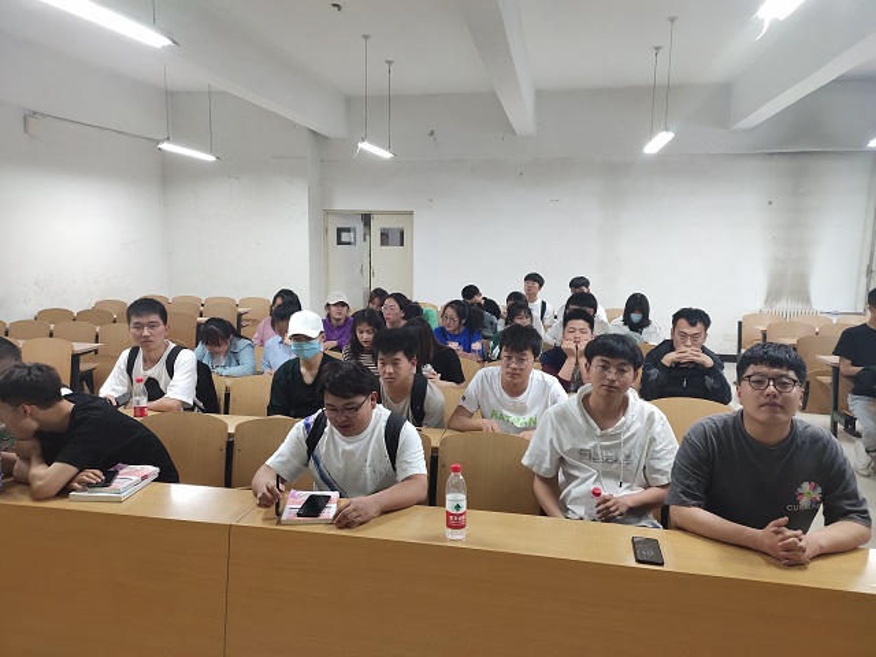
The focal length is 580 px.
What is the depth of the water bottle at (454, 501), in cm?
174.3
